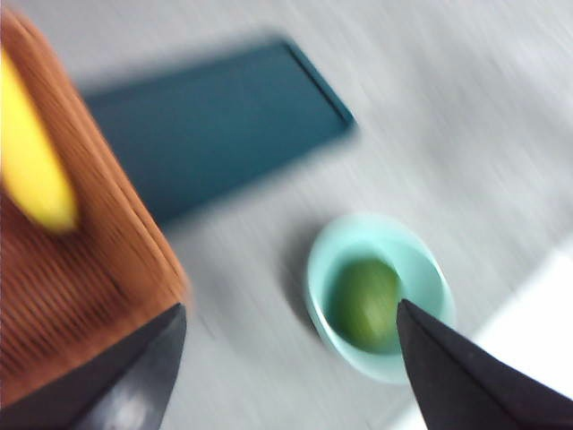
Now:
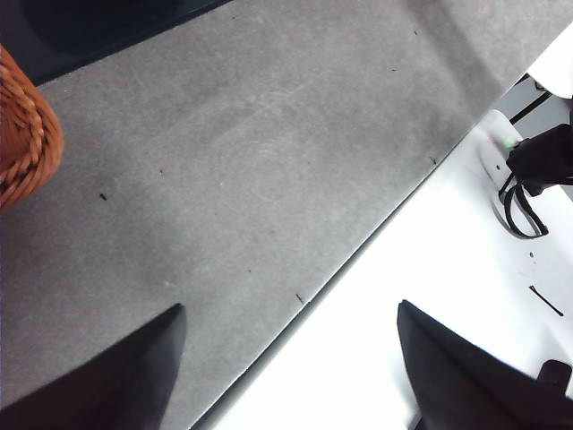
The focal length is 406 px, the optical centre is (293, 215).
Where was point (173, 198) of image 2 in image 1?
[261, 326]
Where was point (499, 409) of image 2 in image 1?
on the gripper
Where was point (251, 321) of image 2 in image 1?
out of view
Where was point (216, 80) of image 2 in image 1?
[304, 216]
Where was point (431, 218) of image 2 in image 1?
[512, 352]
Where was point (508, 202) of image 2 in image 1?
out of view
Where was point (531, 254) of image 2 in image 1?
out of view
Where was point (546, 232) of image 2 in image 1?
out of view
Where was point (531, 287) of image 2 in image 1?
out of view
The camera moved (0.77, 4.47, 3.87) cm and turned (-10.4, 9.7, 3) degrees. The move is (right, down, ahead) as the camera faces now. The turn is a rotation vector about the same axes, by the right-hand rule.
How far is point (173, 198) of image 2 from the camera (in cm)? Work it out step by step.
Same point in image 1: (261, 326)
Lens distortion: small
Corrected for the turn = (261, 326) rotated by (10.4, -9.7, -3) degrees = (196, 255)
Disparity in y = 255 − 198 = 57 px
Pixels from centre = 255 − 215 = 40 px
Depth = (focal length × move down − pixels from centre × move ahead) ÷ disparity = (406 × 4.47 − 40 × 3.87) ÷ 57 = (1814.82 − 154.8) ÷ 57 = 1660.02 ÷ 57 = 29.1 cm
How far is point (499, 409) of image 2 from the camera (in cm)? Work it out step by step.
Same point in image 1: it moves with the camera, so can't triangulate
Depth ≈ 7.1 cm
